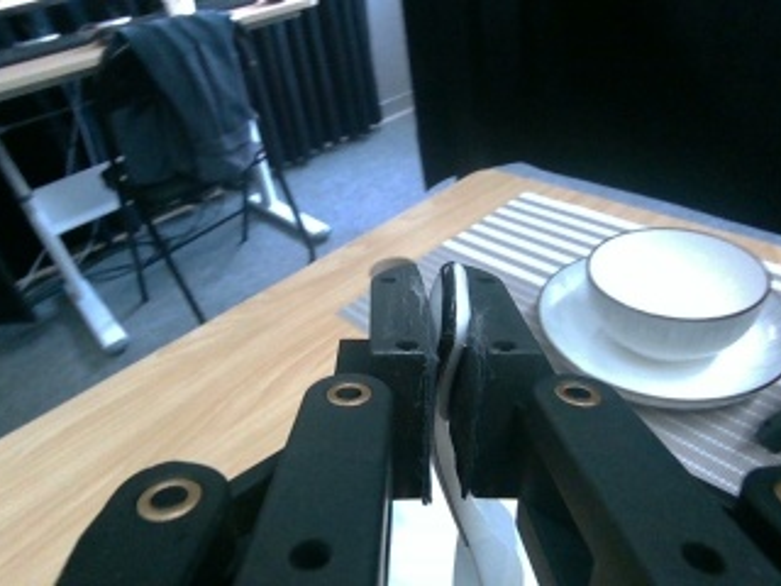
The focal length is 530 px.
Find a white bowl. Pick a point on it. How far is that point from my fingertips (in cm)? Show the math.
Where the fingertips would meet: pixel (428, 329), depth ~ 11.4 cm
White bowl: pixel (679, 286), depth ~ 40.7 cm
Forward = object depth - fingertip depth = 40.7 - 11.4 = 29.3 cm
Right of the fingertips ~ 21.9 cm
Down from the fingertips ~ -1.3 cm
Distance = sqrt(forward**2 + right**2 + down**2) = sqrt(29.3**2 + 21.9**2 + (-1.3)**2) = 36.6 cm
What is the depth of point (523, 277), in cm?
51.6
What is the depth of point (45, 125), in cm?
171.5
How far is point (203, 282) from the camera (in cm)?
175.0
